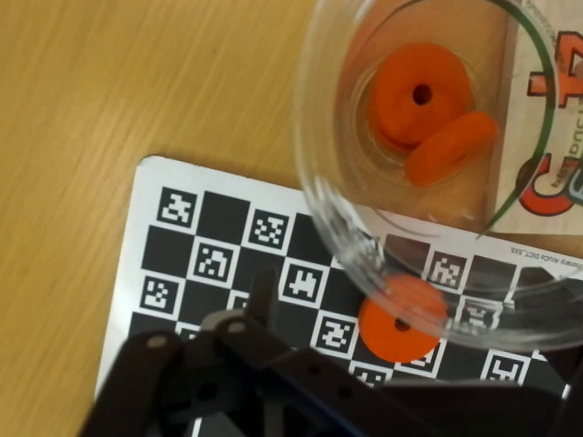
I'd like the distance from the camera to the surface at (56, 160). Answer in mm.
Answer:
about 198 mm
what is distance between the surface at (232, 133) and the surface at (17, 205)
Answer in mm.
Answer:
about 101 mm
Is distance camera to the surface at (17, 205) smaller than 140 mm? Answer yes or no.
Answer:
no
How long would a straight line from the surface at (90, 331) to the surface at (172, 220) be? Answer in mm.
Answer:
about 72 mm
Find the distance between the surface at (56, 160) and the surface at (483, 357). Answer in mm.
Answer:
about 207 mm
